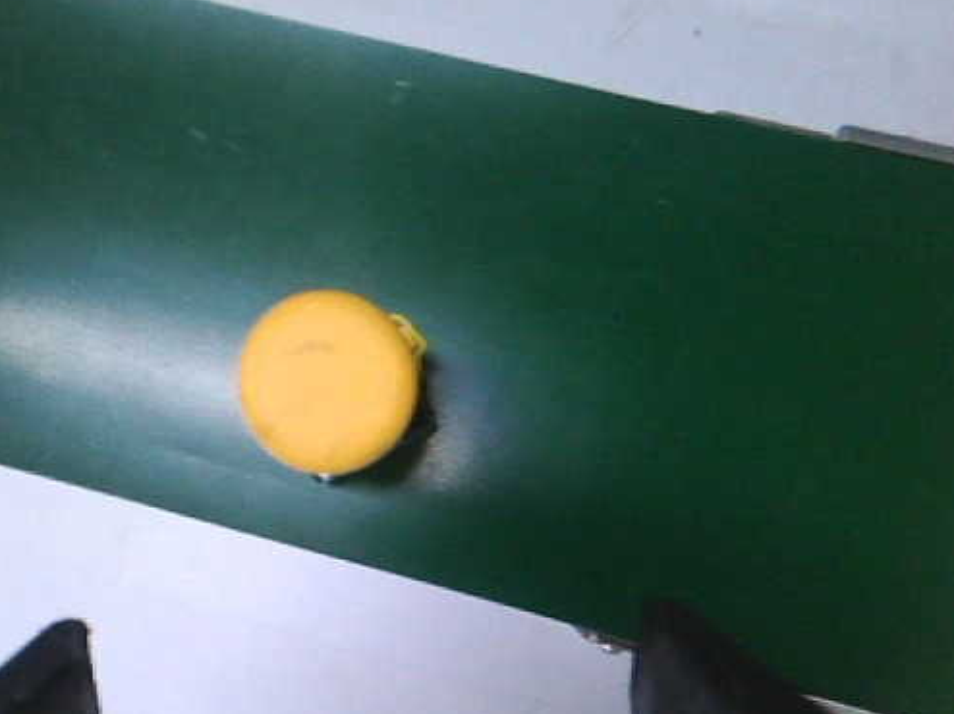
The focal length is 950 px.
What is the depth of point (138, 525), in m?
0.344
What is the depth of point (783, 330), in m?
0.260
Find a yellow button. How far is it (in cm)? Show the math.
Location: (329, 361)
Edge pixels: (315, 474), (341, 292)
Apparent size = sqrt((341 - 315)^2 + (474 - 292)^2) = 184 px
True size: about 4.0 cm
Distance = focal length * true size / apparent size = 950 * 4.0 / 184 = 20.7 cm
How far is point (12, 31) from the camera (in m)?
0.292
